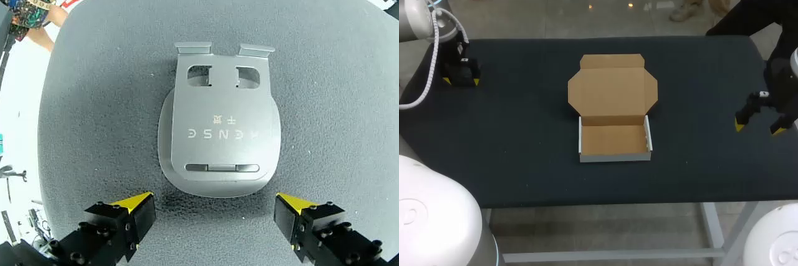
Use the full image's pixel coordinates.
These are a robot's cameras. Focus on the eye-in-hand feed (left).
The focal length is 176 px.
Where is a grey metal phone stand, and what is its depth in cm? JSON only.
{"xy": [215, 134], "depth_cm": 9.8}
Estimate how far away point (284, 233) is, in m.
0.087
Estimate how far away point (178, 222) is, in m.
0.112
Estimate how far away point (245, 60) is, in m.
0.103
